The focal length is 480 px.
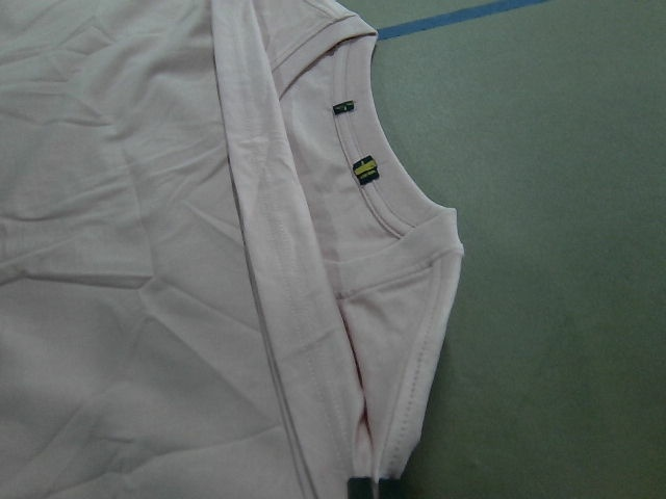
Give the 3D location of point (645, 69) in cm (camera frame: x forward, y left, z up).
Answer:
(27.5, -17.9, 10.3)

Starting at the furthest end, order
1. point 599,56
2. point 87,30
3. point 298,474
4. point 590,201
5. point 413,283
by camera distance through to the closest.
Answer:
1. point 87,30
2. point 599,56
3. point 590,201
4. point 413,283
5. point 298,474

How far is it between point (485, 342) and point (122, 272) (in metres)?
0.19

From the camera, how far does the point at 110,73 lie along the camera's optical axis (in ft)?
1.06

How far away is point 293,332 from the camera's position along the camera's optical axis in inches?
8.75

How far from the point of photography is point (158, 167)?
0.29 m

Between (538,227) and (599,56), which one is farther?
(599,56)

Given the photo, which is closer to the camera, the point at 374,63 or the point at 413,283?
the point at 413,283

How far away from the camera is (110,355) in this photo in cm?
23.8

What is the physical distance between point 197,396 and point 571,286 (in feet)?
0.60

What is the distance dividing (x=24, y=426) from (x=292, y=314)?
5.30 inches

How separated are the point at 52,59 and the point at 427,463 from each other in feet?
1.15

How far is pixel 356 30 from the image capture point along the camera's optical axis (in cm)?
30.6

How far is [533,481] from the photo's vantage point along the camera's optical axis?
194 mm

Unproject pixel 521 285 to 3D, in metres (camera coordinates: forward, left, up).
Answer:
(0.229, -0.089, -0.018)

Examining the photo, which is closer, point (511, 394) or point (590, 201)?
point (511, 394)

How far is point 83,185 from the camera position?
0.28 m

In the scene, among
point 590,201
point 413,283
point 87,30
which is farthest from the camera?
point 87,30

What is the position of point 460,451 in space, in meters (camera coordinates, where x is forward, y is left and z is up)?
(0.202, -0.053, -0.086)

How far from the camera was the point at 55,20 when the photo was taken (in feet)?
1.15

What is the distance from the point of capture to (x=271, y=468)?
20.5cm

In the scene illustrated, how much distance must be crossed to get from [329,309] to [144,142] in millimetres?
165

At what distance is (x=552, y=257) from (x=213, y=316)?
0.17 m
